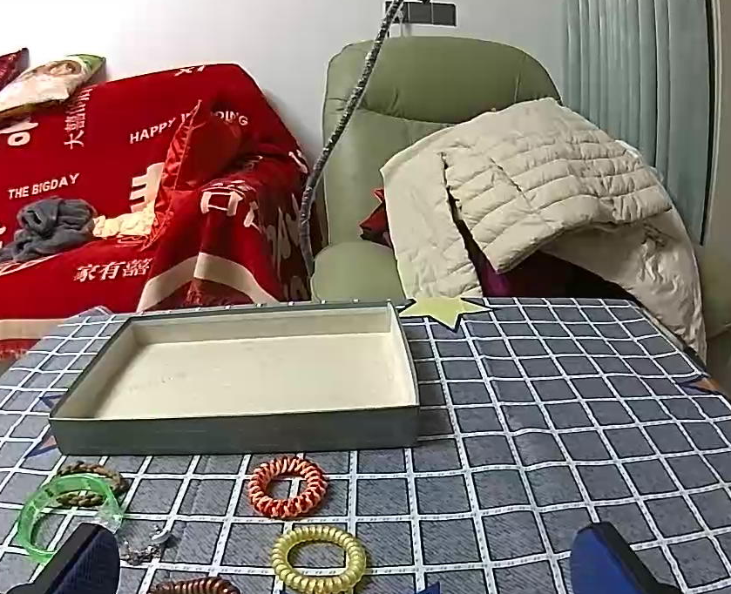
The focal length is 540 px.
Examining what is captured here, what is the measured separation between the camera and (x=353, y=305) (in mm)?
565

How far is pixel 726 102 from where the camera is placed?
112.7 cm

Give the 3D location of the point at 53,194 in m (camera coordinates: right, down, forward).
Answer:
(-1.063, -0.390, 1.613)

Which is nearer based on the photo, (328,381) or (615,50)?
(328,381)

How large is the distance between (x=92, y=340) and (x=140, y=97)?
4.483 ft

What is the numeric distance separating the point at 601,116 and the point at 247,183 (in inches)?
45.32

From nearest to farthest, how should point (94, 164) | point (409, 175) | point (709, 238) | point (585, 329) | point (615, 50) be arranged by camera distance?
1. point (585, 329)
2. point (409, 175)
3. point (709, 238)
4. point (615, 50)
5. point (94, 164)

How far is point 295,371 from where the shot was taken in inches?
19.33

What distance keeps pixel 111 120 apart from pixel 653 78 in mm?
1689

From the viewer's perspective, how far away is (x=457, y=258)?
84.2 centimetres

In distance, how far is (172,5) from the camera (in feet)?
5.709

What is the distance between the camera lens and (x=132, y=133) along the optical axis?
163.9cm

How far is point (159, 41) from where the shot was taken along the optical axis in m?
1.781

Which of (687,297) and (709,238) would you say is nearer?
(687,297)

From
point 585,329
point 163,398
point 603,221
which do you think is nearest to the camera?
point 163,398

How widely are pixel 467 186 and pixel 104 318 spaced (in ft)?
1.944

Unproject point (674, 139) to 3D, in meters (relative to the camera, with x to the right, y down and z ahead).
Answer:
(0.810, -0.442, 1.208)

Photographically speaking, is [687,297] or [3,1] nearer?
[687,297]

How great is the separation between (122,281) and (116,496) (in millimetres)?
938

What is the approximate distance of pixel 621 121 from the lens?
4.728 ft

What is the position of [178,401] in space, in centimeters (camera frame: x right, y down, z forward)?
(-16.3, 8.8, 44.0)

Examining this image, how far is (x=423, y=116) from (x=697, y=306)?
89.7 centimetres

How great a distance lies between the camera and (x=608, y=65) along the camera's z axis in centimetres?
146.5
